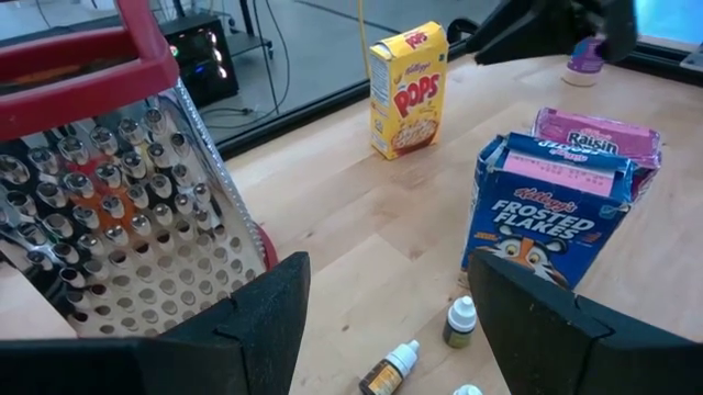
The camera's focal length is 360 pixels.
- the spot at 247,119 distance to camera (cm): 232.3
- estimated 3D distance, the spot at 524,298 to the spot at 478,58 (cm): 31.0
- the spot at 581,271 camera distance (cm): 21.6
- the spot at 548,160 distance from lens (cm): 19.9
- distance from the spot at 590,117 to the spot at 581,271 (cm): 10.0
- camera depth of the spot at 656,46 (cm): 57.1
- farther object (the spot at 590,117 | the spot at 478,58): spot at 478,58
